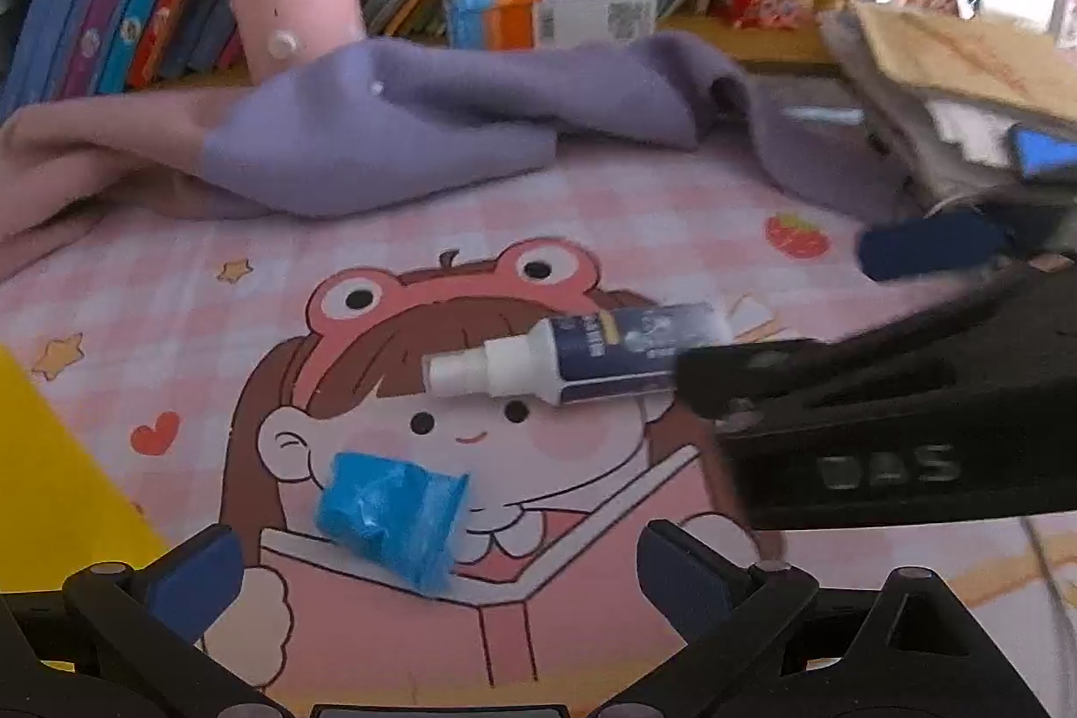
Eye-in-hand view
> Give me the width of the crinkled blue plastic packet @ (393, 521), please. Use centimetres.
4.6 cm
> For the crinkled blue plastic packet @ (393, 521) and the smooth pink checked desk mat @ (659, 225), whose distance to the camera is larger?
the smooth pink checked desk mat
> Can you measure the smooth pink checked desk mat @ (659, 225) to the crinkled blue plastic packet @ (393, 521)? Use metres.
0.213 m
